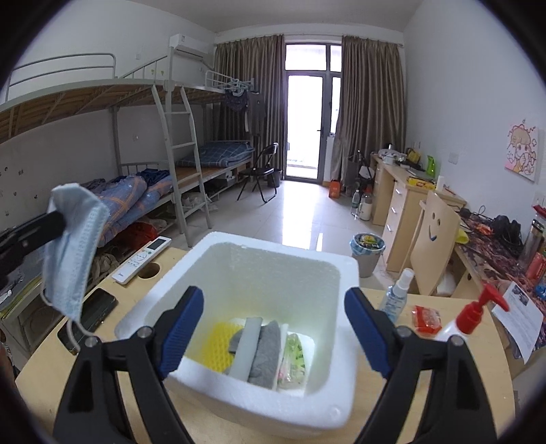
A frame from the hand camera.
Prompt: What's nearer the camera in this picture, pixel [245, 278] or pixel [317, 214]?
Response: Closer: pixel [245, 278]

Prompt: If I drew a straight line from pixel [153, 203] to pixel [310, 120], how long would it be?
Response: About 2.85 m, straight-line.

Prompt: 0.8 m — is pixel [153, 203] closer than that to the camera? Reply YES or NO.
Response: NO

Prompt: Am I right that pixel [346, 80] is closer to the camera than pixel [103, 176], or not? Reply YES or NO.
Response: NO

